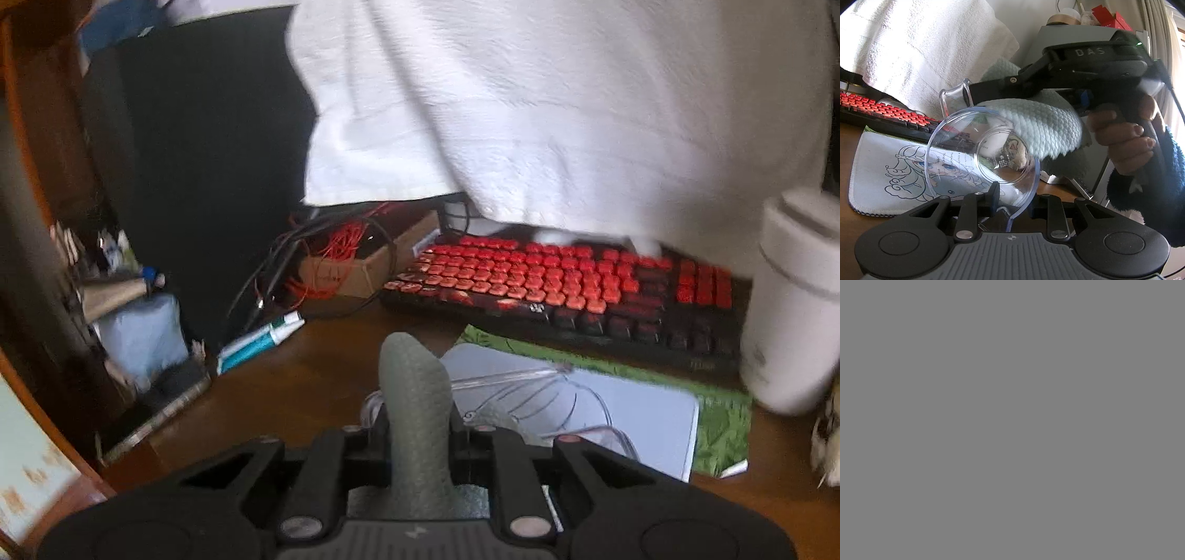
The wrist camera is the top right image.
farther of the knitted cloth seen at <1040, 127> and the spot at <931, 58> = The spot at <931, 58>.
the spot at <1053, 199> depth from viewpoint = 9 cm.
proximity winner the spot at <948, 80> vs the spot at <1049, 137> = The spot at <1049, 137>.
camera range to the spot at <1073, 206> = 9 cm.
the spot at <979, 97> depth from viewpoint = 12 cm.
